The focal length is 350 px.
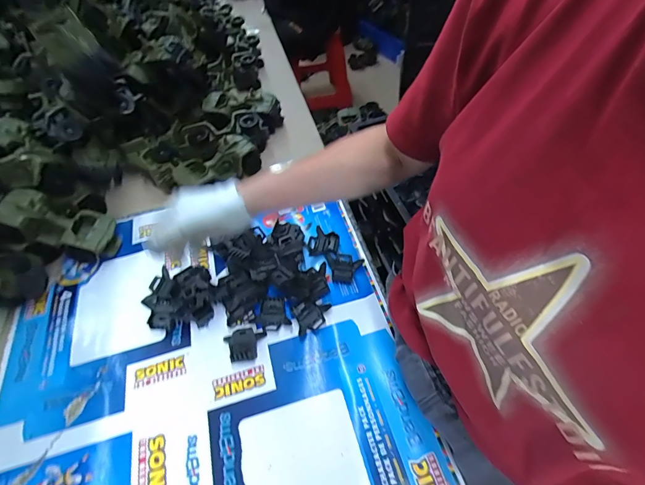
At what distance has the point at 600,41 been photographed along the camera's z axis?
0.156 metres

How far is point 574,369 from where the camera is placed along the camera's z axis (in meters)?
0.176

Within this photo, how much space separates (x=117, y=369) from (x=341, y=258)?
401 millimetres

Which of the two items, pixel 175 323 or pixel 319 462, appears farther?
pixel 175 323

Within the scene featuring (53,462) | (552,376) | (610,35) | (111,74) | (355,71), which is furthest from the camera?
(355,71)

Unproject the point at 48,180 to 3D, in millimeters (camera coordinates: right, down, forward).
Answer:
(-507, -114, 640)

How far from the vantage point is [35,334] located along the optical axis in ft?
1.922

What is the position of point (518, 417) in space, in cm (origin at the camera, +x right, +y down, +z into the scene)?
(13.7, 12.2, 24.2)

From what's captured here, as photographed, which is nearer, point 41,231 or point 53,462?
point 53,462

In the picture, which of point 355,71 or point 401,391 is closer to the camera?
point 401,391

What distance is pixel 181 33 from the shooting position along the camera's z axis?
0.906 m

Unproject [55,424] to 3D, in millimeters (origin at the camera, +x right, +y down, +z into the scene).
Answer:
(-386, 262, 499)

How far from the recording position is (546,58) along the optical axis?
177 mm

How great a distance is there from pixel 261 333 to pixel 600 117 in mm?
499

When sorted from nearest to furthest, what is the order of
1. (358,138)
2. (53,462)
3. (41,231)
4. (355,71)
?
(358,138) → (53,462) → (41,231) → (355,71)

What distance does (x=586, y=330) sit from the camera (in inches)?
6.69

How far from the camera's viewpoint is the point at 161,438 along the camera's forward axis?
481 millimetres

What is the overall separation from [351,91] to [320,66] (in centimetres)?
22.6

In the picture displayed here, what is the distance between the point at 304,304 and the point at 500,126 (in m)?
0.423

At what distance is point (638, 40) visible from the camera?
5.57 inches

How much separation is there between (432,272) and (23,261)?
0.664 metres

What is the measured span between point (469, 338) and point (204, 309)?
43.0cm

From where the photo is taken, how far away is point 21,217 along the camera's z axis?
1.879 ft
